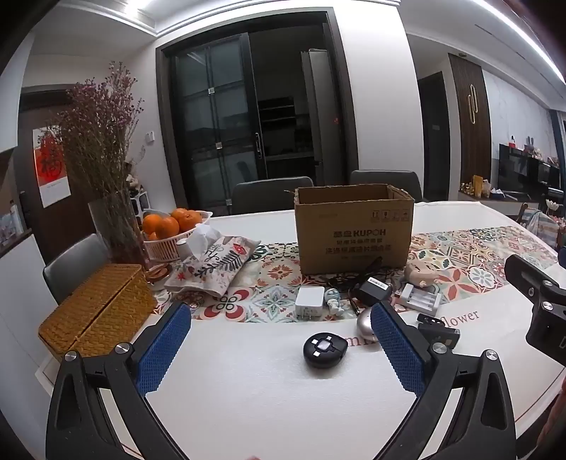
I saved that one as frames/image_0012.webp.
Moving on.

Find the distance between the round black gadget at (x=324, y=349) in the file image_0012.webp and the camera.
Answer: 24.6 cm
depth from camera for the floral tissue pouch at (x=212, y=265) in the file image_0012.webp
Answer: 40.9 cm
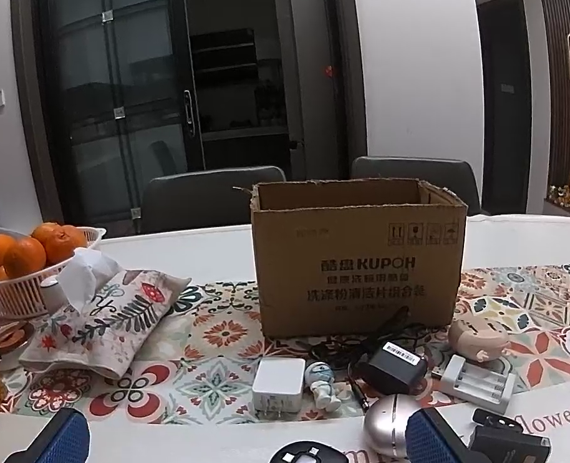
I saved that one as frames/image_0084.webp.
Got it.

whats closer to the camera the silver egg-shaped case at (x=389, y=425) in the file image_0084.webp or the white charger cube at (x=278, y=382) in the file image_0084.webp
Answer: the silver egg-shaped case
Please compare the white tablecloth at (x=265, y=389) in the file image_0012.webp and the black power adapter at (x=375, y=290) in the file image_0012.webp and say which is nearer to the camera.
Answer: the white tablecloth
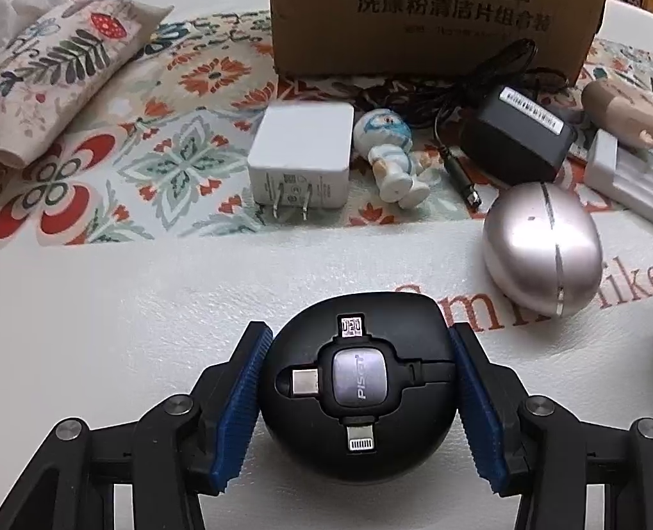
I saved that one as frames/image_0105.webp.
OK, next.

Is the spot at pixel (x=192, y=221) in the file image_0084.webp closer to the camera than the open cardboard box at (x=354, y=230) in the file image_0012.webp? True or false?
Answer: false
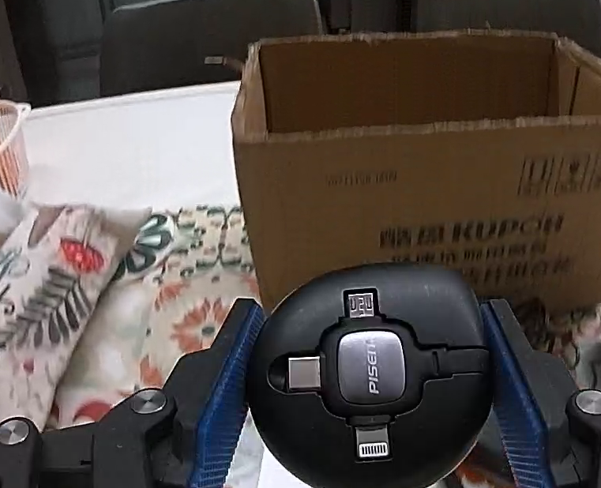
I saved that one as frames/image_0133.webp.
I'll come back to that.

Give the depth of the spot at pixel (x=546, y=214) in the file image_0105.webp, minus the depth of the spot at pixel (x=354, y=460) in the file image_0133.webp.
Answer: 4.6 cm
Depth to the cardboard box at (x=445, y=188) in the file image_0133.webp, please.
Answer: 21.6 cm
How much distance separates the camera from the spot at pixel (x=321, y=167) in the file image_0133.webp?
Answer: 20.9 cm
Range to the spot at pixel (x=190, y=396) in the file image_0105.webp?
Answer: 8.2 cm
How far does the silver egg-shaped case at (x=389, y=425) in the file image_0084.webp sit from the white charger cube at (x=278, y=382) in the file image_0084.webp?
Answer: 11.0 cm
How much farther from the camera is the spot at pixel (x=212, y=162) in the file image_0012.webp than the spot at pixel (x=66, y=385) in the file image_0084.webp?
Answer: 135.7 cm
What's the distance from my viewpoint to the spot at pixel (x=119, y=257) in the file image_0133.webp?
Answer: 37.4 cm
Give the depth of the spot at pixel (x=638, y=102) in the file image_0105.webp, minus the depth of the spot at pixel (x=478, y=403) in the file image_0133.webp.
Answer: 9.0 cm
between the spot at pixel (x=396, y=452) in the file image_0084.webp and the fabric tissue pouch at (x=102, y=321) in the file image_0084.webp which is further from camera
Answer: the fabric tissue pouch at (x=102, y=321) in the file image_0084.webp
